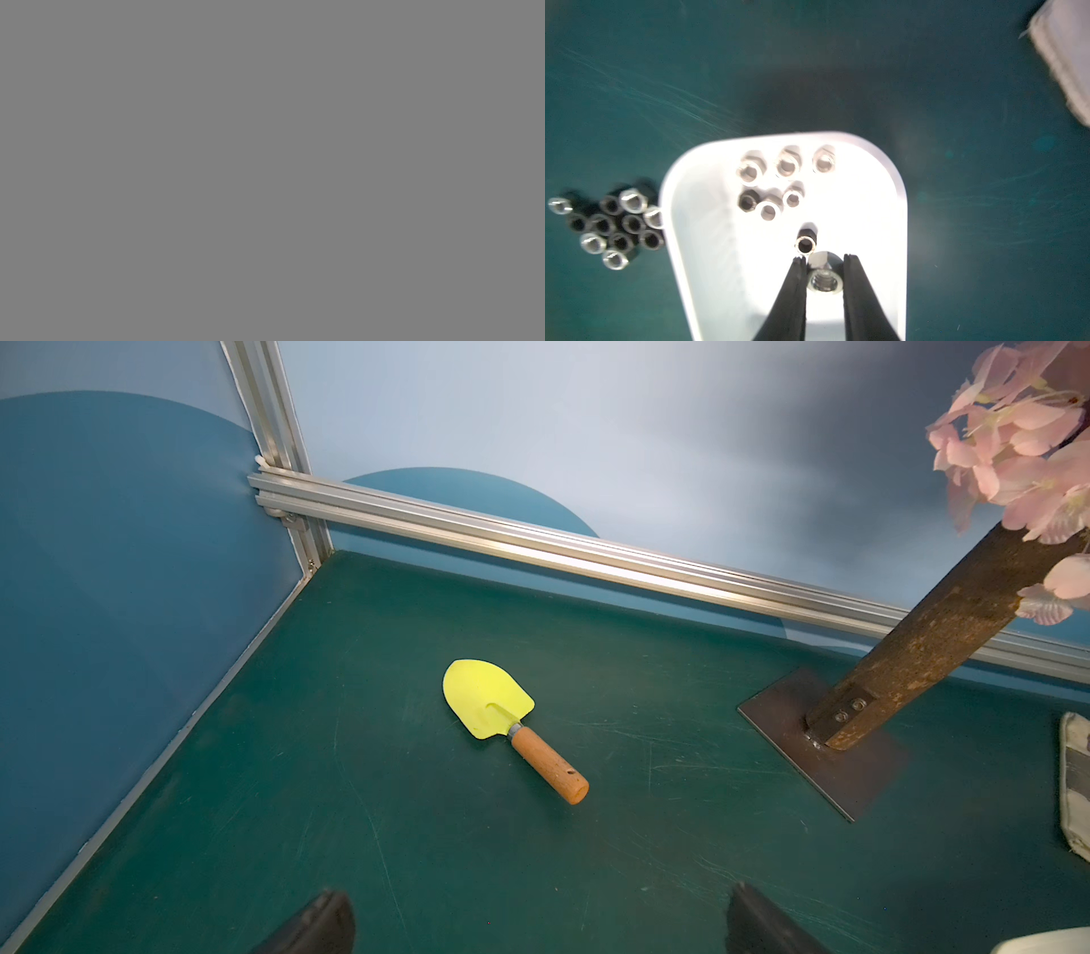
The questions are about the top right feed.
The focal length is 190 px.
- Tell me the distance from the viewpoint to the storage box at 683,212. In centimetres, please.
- The camera is 14.0 centimetres from the storage box at 683,212.
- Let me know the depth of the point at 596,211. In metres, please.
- I'd estimate 0.200 metres.
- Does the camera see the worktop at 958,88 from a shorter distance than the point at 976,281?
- Yes
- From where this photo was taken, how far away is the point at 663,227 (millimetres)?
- The camera is 196 millimetres from the point at 663,227.
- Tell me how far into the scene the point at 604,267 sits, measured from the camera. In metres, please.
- Close to 0.221 metres.
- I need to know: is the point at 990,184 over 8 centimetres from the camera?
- Yes
